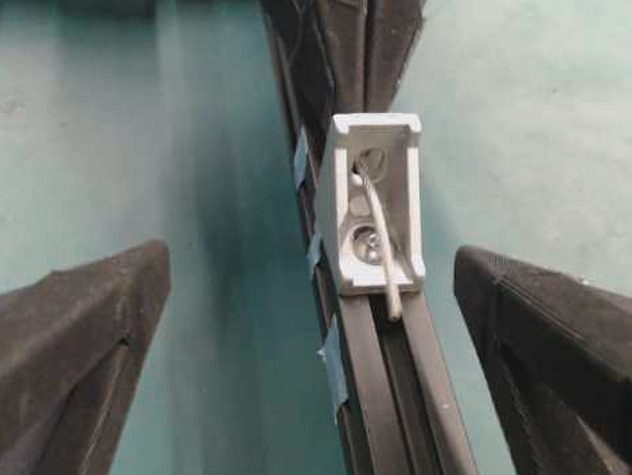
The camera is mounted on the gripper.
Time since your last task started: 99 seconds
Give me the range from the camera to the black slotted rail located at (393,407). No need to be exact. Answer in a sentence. From the lens, the black slotted rail located at (393,407) is about 17 centimeters away.
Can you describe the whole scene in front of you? A black slotted rail runs across a pale blue-green surface, with a silvery metal bracket screwed onto it and a short cable sticking out of the bracket. Small pieces of blue tape are stuck along the rail's left side. Dark gripper fingers come in from the left and right edges.
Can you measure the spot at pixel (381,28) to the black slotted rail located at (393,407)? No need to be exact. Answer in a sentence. The segment joining the spot at pixel (381,28) and the black slotted rail located at (393,407) has a length of 8 centimeters.
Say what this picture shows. A silvery metal bracket is fixed to a black slotted rail, with a thin cable coming out of a hole in it, between two dark gripper fingers.
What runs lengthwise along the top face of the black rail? A groove
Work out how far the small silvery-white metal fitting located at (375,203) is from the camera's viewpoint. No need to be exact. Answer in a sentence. From where the picture was taken, the small silvery-white metal fitting located at (375,203) is about 19 centimeters away.
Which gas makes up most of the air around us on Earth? Nitrogen
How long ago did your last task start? Your last task started 99 seconds ago.
